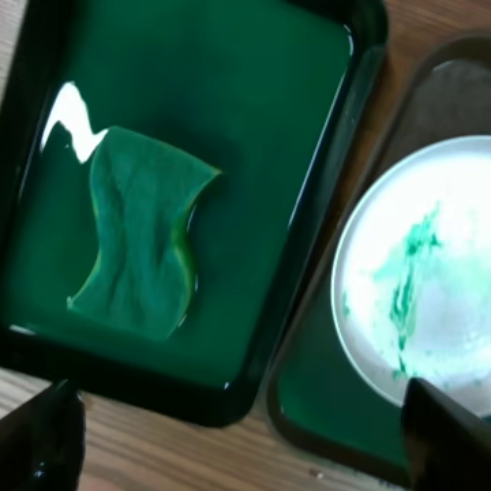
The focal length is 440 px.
Input: how far forward along the approach axis is the green sponge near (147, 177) relative to the finger tips
[inches] Answer in a sentence.
Output: Along the gripper's pointing direction, the green sponge lies ahead of the fingertips by 6.8 inches.
Input: Quick one: is the green sponge leftward of the tool tip? Reply YES or NO.
Output: YES
